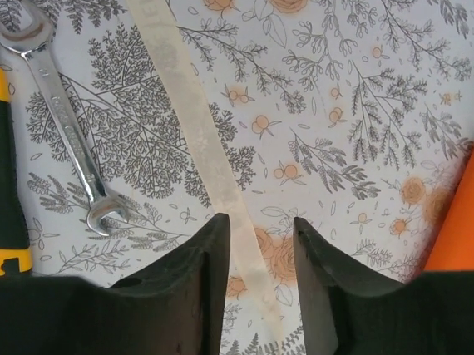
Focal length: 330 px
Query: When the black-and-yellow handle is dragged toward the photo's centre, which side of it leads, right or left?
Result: Right
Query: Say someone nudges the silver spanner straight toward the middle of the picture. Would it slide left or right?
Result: Right
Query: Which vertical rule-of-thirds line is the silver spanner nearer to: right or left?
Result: Left
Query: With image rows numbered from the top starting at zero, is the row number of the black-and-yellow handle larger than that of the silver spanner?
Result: Yes
